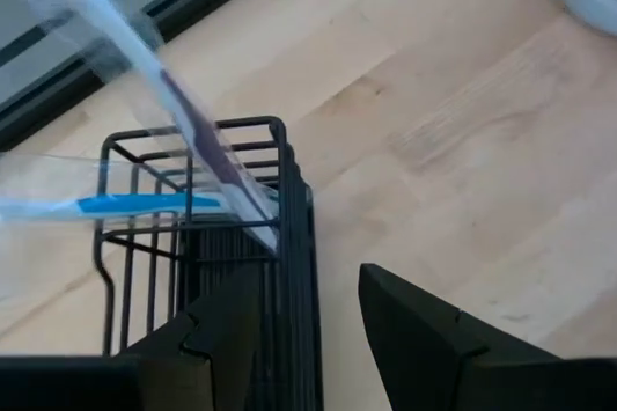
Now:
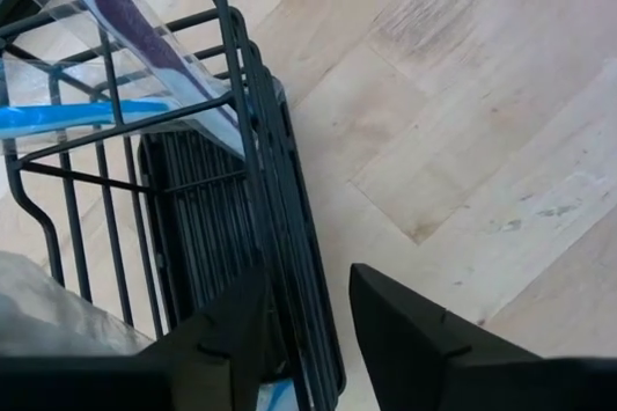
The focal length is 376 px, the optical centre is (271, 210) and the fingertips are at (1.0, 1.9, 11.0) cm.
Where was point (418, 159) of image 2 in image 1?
[408, 253]
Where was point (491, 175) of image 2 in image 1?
[466, 277]
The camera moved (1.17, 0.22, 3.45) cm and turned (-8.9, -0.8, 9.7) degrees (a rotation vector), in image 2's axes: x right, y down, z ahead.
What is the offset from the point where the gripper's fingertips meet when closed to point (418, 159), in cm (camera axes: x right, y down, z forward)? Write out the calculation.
Same point in image 1: (408, 253)
Lens distortion: small, but there's too little parallax to triangulate reliably
Depth by eye ≈ 17.6 cm
Right of the camera = (x - centre x) × depth / focal length = (418 - 271) × 17.6 / 376 = 6.9 cm
Down from the camera = (y - centre y) × depth / focal length = (159 - 210) × 17.6 / 376 = -2.4 cm
Offset = (right, down, depth) - fingertips = (6.9, -2.4, 17.6) - (1.0, 1.9, 11.0) = (5.9, -4.3, 6.6) cm
Is that point where the fingertips would close? no
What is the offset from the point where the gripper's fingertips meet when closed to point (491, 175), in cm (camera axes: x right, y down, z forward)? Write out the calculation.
Same point in image 1: (466, 277)
Lens distortion: small
Corrected for the turn = (466, 277) rotated by (8.9, 0.8, -9.7) degrees = (475, 184)
Parallax in x = 475 - 491 = -16 px
Pixels from centre = 475 - 271 = 204 px
Depth = (focal length × move right - pixels from centre × move ahead) / parallax = (376 × 1.17 - 204 × 3.45) / (-16) = (439.92 - 703.8) / (-16) = -263.88 / (-16) = 16.5 cm
Right of the camera = (x - centre x) × depth / focal length = (491 - 271) × 16.5 / 376 = 9.7 cm
Down from the camera = (y - centre y) × depth / focal length = (175 - 210) × 16.5 / 376 = -1.5 cm
Offset = (right, down, depth) - fingertips = (9.7, -1.5, 16.5) - (1.0, 1.9, 11.0) = (8.7, -3.4, 5.5) cm
Is that point where the fingertips would close? no
